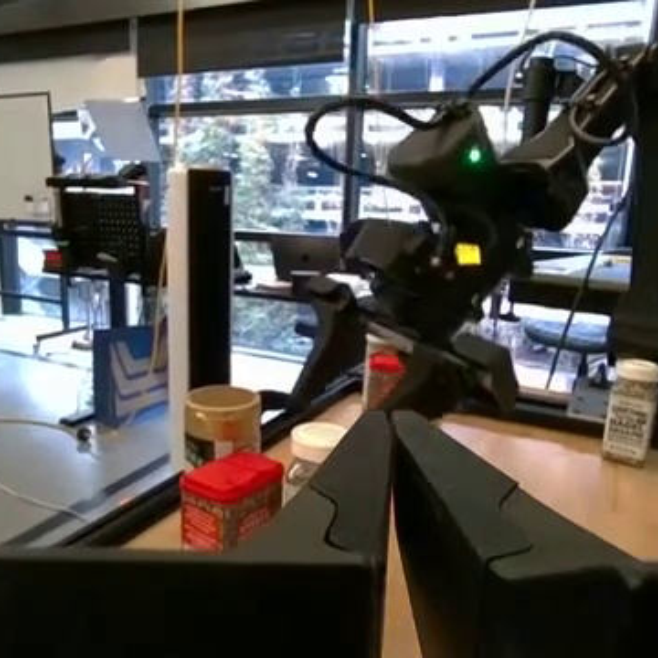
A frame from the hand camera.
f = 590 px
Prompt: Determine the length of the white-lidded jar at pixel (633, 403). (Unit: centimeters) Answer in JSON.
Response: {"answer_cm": 10.7}

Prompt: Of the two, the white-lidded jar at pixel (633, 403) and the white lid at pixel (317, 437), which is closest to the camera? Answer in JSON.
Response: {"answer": "white lid"}

